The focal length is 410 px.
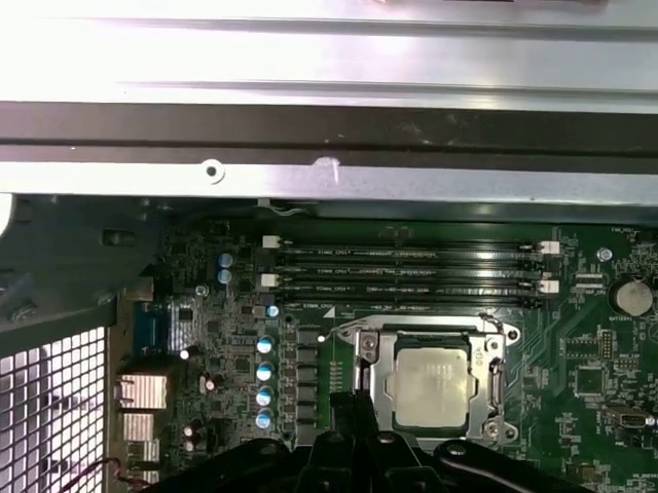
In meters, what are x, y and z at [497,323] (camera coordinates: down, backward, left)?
(0.040, -0.226, -0.094)

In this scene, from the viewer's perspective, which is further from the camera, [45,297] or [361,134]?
[45,297]

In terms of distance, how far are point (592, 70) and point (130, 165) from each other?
288mm

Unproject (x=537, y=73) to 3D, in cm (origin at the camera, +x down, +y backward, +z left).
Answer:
(-11.2, -25.6, -13.3)

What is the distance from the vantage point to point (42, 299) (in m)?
0.124

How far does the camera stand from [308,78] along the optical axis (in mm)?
256

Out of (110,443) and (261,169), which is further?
(110,443)

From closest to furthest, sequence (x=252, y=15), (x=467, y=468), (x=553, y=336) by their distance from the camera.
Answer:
(x=467, y=468)
(x=553, y=336)
(x=252, y=15)

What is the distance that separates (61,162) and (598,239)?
25.6 cm

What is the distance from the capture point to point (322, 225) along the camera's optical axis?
0.230 m

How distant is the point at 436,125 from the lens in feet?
0.261

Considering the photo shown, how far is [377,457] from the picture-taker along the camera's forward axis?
0.102m

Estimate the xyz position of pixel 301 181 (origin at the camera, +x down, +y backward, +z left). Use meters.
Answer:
(-0.014, -0.082, 0.005)

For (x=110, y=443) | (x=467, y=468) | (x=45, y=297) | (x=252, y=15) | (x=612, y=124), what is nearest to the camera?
(x=612, y=124)

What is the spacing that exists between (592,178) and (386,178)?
0.136 feet

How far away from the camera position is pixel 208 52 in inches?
10.04

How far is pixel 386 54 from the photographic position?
0.839ft

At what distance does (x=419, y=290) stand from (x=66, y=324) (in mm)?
170

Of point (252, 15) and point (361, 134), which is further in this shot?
point (252, 15)

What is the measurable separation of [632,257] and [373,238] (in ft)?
0.487

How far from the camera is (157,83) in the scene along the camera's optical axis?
0.255m

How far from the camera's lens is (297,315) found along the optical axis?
0.230 metres

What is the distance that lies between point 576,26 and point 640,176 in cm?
23.4
